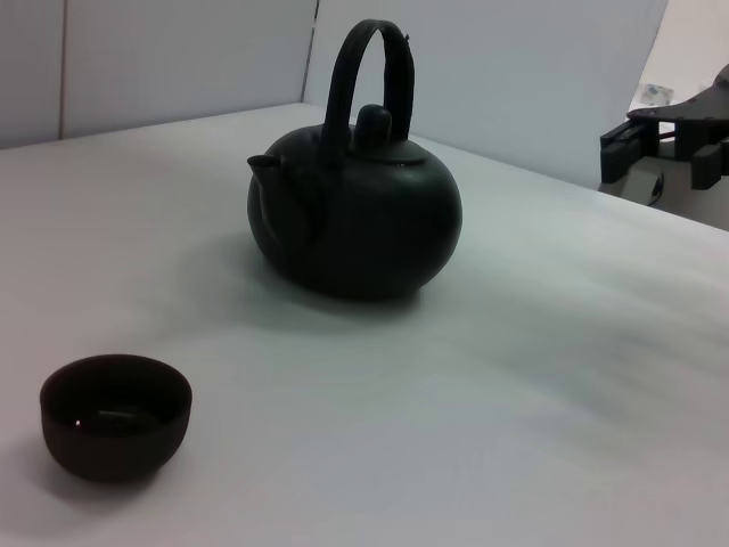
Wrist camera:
1. how much further back is the spot at pixel (215, 137) compared to the spot at pixel (655, 291)
In inches, please. Roughly is fine. Just the number.
6
2. Quick one: the spot at pixel (696, 33) or the spot at pixel (507, 384), which is farther out from the camera?
spot at pixel (696, 33)
3. Please compare the spot at pixel (401, 498) and the spot at pixel (476, 97) and say which is nearer to the camera.
spot at pixel (401, 498)
